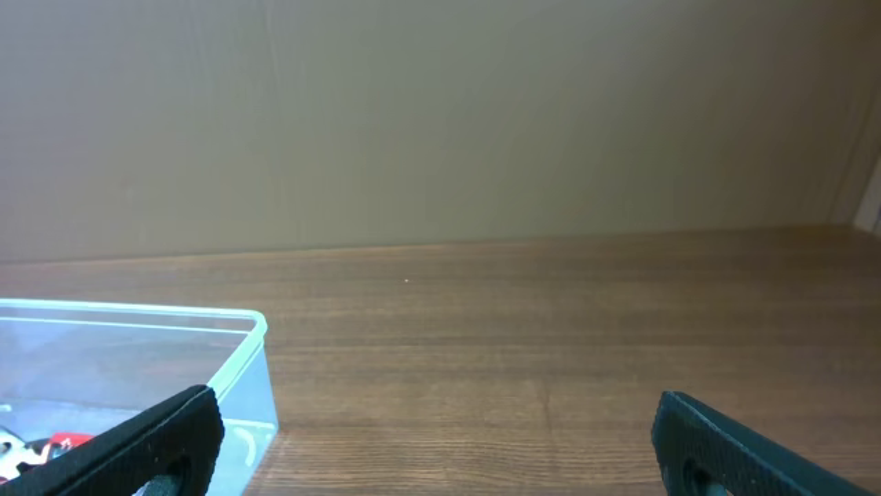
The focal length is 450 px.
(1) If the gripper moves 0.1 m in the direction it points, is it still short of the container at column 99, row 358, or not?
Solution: yes
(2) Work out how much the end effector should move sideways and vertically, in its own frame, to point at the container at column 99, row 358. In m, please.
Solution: left: 0.28 and down: 0.16
